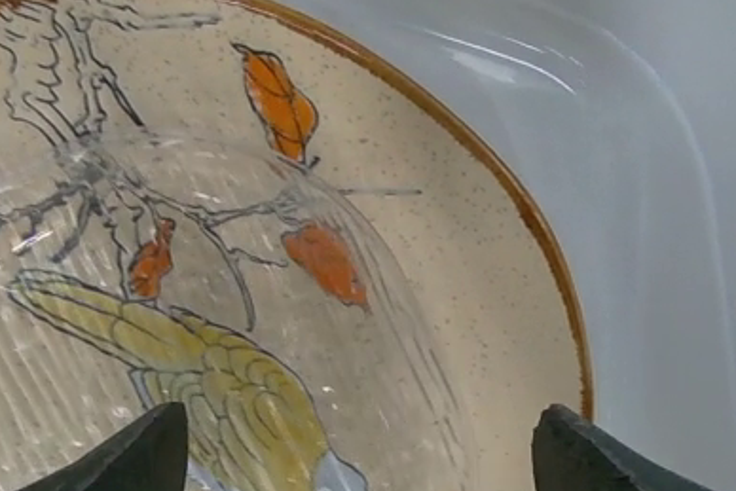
Camera distance of the bird-pattern plate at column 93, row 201? No need to be exact. Use a full sentence. The bird-pattern plate appears at a camera distance of 178 millimetres.
Is the bird-pattern plate on the gripper's line, within 36 millimetres? Write 1 for yes and 0 for no. 0
